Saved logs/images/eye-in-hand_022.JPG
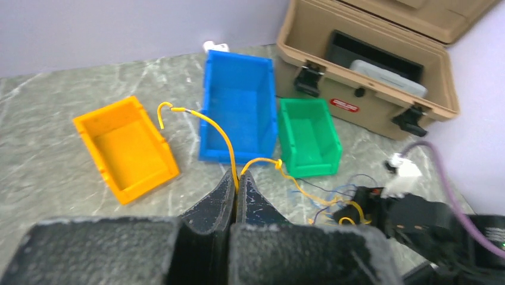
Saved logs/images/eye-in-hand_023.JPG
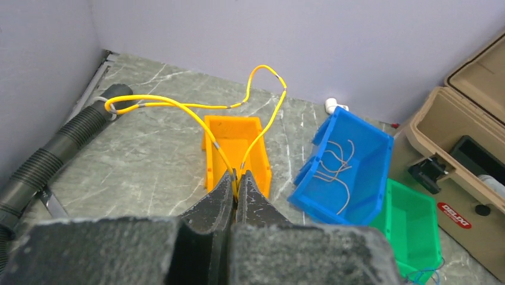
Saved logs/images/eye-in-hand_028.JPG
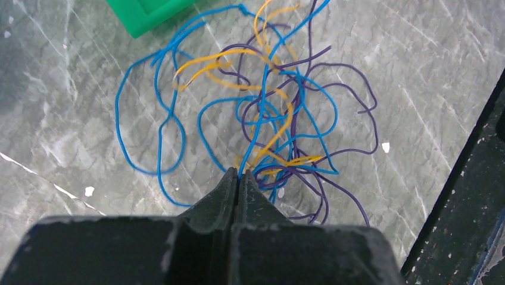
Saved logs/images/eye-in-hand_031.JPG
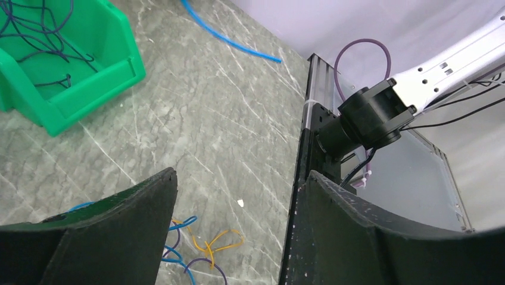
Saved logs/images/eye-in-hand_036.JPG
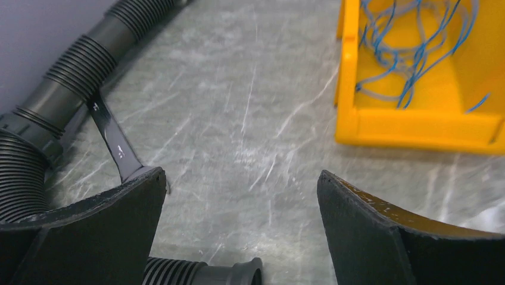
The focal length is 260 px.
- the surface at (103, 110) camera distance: 11.3 in.
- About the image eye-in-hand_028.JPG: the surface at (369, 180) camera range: 8.9 in.
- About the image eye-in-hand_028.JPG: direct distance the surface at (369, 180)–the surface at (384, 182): 0.6 in.
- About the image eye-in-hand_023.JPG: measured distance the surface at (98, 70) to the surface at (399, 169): 31.3 in.
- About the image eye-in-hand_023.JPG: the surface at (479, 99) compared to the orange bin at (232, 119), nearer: The orange bin at (232, 119).
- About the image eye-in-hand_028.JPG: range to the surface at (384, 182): 9.0 in.
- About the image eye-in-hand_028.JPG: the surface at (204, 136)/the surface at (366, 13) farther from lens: The surface at (366, 13).
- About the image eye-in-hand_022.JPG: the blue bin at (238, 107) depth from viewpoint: 25.8 in.
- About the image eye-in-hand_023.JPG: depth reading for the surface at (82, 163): 19.2 in.
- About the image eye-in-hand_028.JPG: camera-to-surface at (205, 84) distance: 7.9 in.
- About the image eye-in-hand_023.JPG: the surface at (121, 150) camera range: 20.6 in.
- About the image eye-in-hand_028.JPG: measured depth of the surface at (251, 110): 8.2 in.
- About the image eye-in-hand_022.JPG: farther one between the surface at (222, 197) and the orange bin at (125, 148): The orange bin at (125, 148).
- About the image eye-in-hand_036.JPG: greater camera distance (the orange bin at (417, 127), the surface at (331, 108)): The surface at (331, 108).
